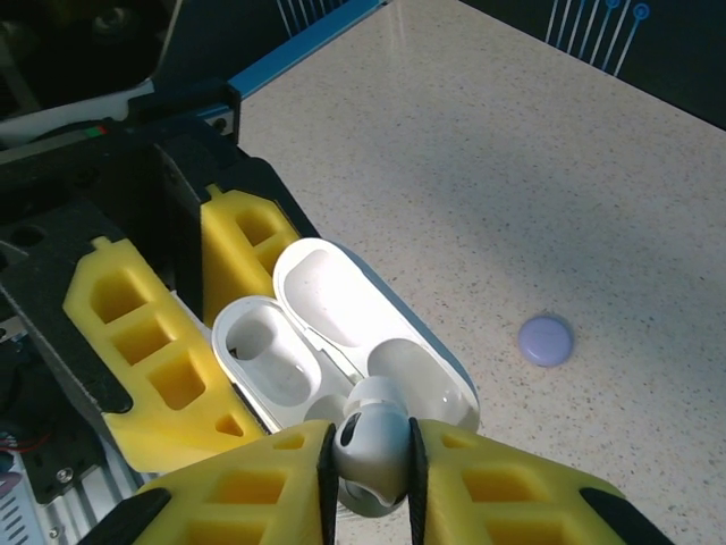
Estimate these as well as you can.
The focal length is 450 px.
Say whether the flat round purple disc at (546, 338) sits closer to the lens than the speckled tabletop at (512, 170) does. yes
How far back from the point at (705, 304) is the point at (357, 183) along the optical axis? It's 14.1cm farther away.
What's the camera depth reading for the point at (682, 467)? Somewhere near 36.7cm.
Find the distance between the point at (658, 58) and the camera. I'd estimate 52.3cm.
